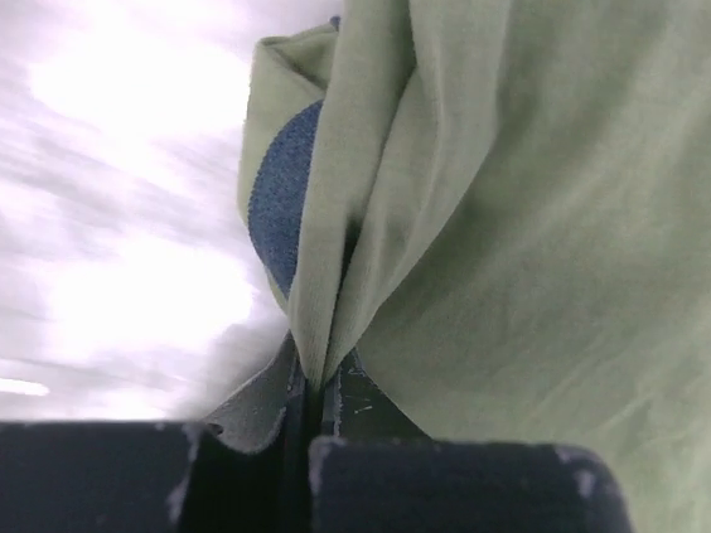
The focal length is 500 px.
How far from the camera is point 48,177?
0.15m

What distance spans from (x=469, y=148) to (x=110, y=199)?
11.0 centimetres

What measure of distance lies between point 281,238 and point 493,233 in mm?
73

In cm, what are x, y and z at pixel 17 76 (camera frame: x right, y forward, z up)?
(-9.5, 13.7, 5.4)

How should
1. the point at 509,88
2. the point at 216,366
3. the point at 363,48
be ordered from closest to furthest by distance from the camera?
the point at 363,48
the point at 509,88
the point at 216,366

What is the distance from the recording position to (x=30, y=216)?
150mm

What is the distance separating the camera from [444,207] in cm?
14.6

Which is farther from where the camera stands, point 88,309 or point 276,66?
point 88,309

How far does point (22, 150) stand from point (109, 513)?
0.491ft

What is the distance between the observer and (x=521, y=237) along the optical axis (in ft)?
0.54

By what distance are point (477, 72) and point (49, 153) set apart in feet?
0.42

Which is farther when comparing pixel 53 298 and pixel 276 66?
pixel 53 298

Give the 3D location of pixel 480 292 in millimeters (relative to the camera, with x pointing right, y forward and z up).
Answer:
(43, 170, -9)

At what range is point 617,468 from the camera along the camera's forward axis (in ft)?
0.66

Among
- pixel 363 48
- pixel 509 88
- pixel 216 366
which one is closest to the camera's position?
pixel 363 48

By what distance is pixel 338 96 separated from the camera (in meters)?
0.13

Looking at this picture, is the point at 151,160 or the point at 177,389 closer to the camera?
the point at 151,160

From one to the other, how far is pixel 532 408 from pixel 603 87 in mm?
115

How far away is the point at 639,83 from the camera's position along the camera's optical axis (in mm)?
153

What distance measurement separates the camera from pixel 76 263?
0.16m

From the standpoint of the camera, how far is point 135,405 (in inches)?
6.86

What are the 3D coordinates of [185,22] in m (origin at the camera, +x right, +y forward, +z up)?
(-0.047, 0.137, 0.068)

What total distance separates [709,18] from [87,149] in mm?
188
